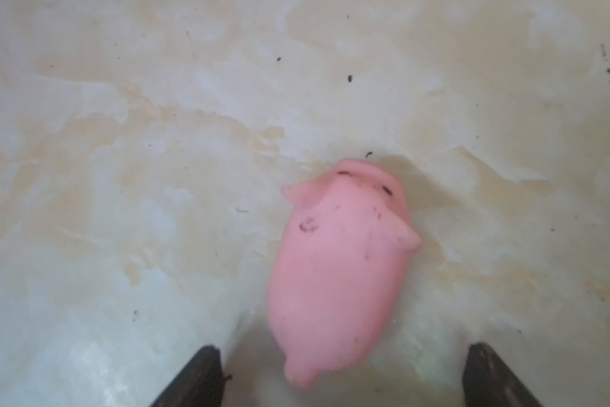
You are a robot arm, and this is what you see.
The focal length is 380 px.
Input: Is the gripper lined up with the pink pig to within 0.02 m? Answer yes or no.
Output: no
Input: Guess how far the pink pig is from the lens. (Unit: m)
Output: 0.085
